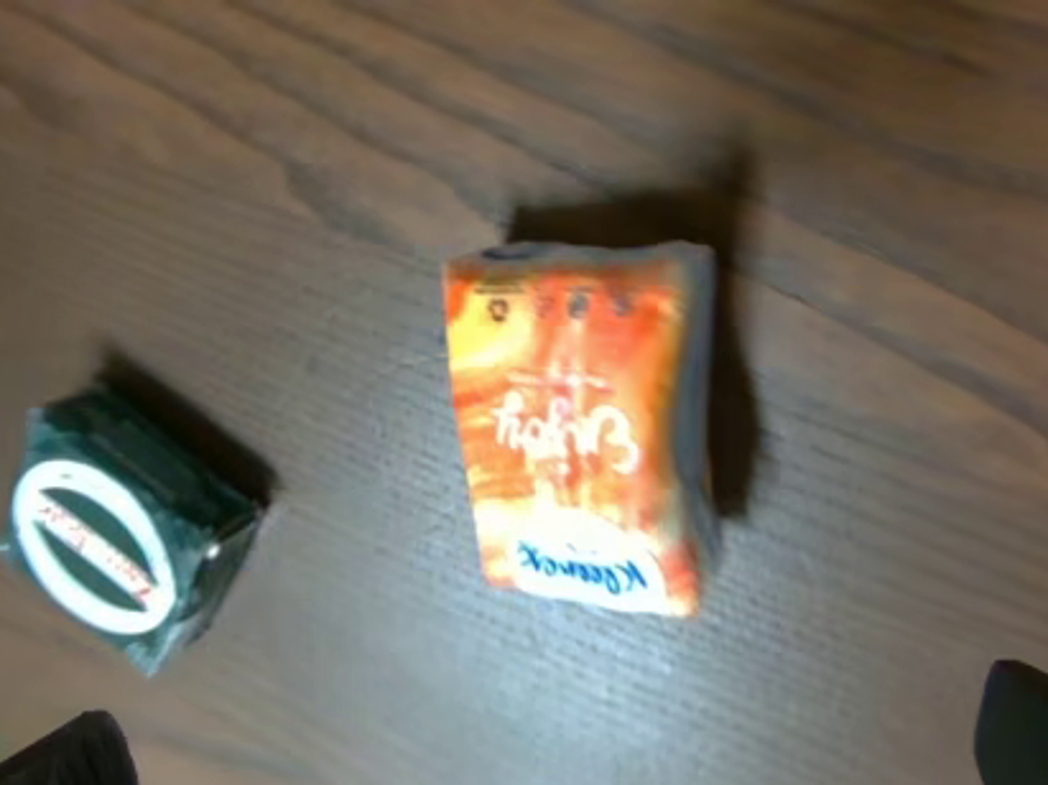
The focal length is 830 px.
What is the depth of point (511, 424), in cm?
16.7
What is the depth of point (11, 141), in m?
0.22
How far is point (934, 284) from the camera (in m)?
0.16
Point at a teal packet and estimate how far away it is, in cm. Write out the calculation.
Location: (131, 531)
Edges: (26, 451), (218, 602)
Size in pixels = √((218 - 26)² + (602 - 451)²) = 244 px
Physical size ≈ 6.7 cm
Depth = focal length · physical size / size in pixels = 830 · 6.7 / 244 = 22.8 cm
